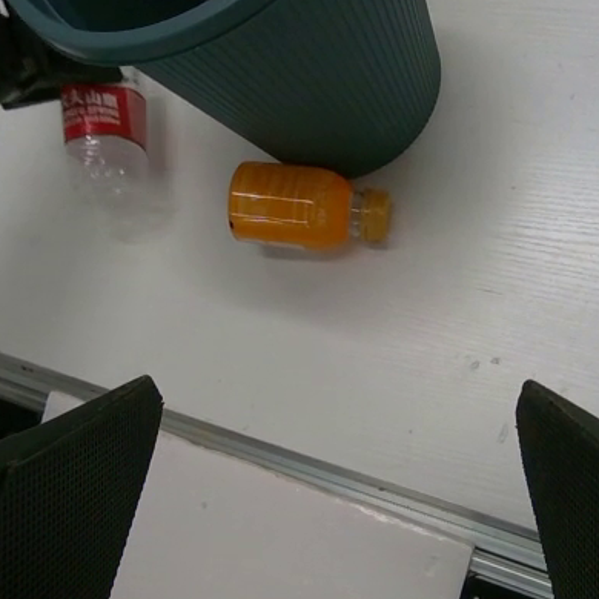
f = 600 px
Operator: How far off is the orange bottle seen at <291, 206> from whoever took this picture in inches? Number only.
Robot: 17.2
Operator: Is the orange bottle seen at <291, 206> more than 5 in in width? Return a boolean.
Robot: False
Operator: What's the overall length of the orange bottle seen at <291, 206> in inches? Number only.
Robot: 4.7
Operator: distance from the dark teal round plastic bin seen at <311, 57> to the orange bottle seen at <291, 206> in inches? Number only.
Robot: 5.3
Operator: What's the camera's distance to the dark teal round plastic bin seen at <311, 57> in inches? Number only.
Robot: 12.4
